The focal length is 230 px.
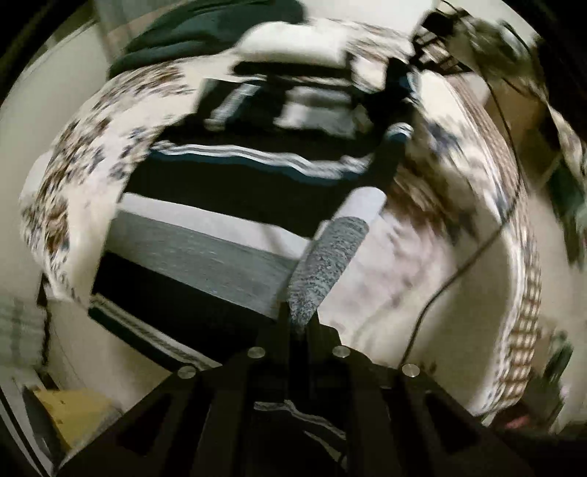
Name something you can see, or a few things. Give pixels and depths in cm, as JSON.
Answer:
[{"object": "floral bedsheet", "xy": [410, 257], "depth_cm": 23.7}, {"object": "striped garment", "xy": [228, 205], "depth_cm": 26.4}]

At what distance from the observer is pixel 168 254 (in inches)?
9.67

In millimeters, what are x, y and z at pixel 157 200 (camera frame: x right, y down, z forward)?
(-195, -71, 278)

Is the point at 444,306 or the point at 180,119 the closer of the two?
the point at 444,306

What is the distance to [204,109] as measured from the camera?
33.4 cm

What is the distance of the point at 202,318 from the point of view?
220 mm

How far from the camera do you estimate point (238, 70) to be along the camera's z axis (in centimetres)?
42.4

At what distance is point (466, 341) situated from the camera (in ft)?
0.622

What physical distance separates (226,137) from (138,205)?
0.568 feet

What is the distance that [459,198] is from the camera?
0.266 m

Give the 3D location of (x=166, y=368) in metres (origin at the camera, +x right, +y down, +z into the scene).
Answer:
(-0.149, 0.143, 0.208)

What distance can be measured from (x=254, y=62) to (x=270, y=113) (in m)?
0.269

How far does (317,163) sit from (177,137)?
9.91 inches

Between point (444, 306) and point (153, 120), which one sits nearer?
point (444, 306)

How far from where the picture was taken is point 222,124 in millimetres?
312

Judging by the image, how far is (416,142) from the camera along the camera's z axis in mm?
310

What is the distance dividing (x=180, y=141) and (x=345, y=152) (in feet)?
0.884
